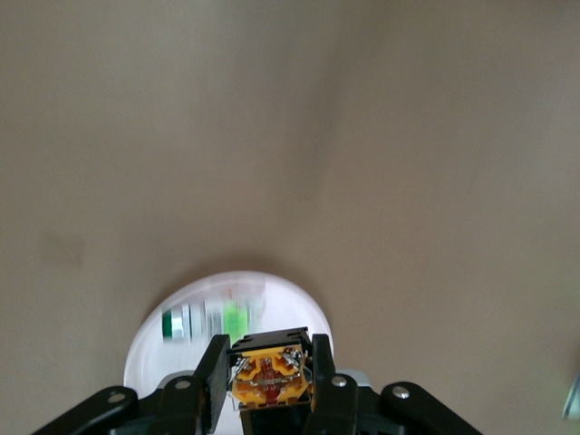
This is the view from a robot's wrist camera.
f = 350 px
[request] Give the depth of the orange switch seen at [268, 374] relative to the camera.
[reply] 0.147m
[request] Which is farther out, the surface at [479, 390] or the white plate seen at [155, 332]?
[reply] the surface at [479, 390]
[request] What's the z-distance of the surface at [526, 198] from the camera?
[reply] 0.395m
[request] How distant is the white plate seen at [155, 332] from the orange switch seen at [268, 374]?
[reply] 0.178m
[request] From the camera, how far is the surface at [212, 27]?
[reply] 0.274m
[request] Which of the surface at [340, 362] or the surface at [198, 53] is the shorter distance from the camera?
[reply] the surface at [198, 53]
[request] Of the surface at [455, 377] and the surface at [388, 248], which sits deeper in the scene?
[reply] the surface at [455, 377]
